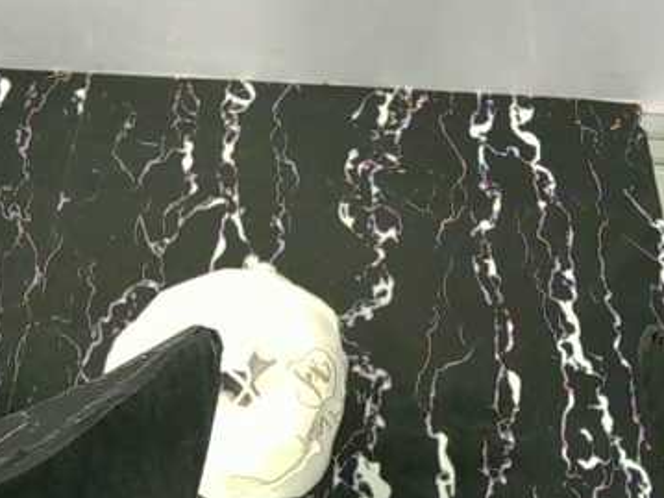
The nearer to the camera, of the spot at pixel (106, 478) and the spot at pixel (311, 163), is the spot at pixel (106, 478).
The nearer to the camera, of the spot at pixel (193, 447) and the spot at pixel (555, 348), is the spot at pixel (193, 447).
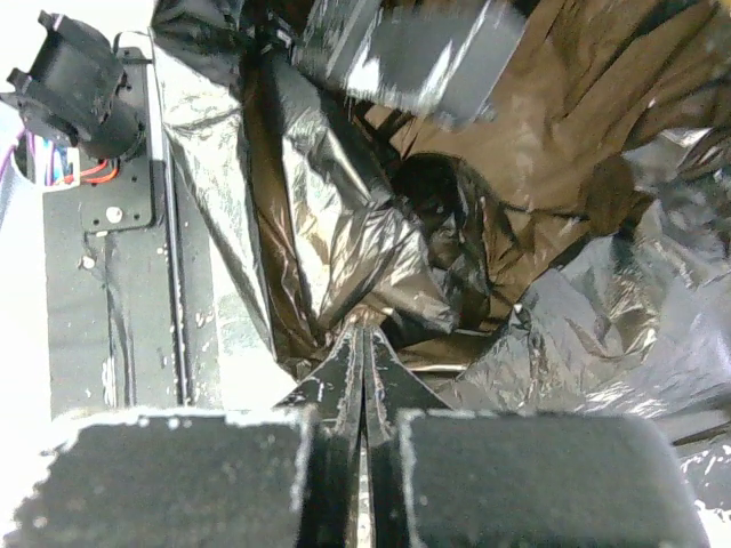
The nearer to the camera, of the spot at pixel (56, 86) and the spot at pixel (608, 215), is the spot at pixel (608, 215).
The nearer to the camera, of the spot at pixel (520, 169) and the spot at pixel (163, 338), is the spot at pixel (520, 169).
